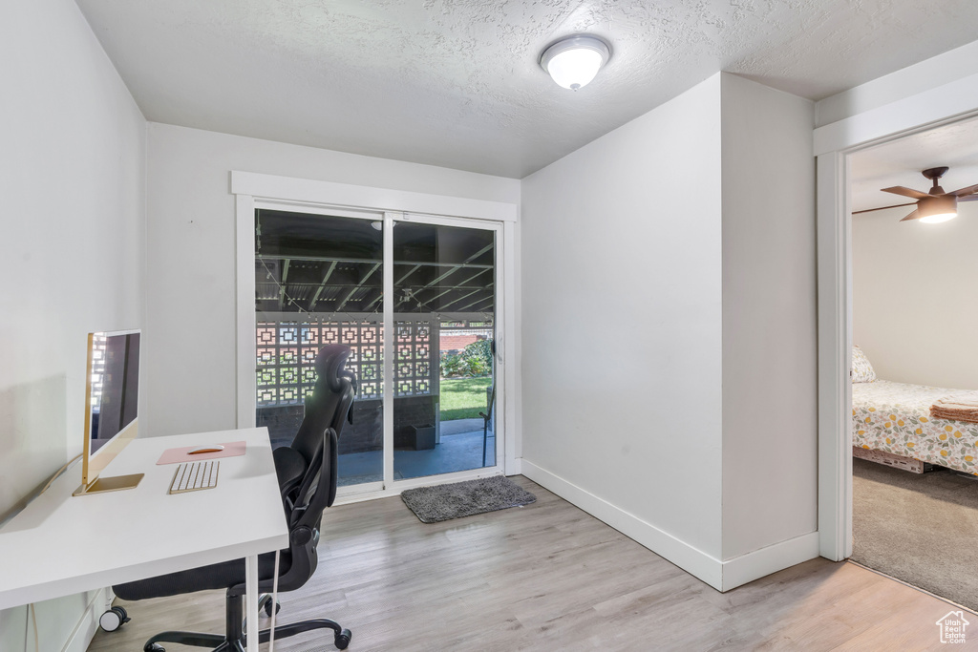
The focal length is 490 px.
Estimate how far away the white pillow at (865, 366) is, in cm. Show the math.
Edges: (857, 345), (857, 382)
True size ≈ 38.4 cm
Apparent size = 382 − 345 = 37 px
Distance from the camera = focal length × true size / apparent size = 490 × 38.4 / 37 = 508.5 cm
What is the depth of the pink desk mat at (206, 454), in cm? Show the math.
Edges: (160, 457), (246, 448)
True size ≈ 33.6 cm
Apparent size = √((246 − 160)² + (457 − 448)²) = 86 px
Distance from the camera = focal length × true size / apparent size = 490 × 33.6 / 86 = 191.4 cm
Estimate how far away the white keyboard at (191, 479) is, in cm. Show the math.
Edges: (168, 492), (219, 462)
True size ≈ 19.7 cm
Apparent size = √((219 − 168)² + (492 − 462)²) = 59 px
Distance from the camera = focal length × true size / apparent size = 490 × 19.7 / 59 = 163.6 cm
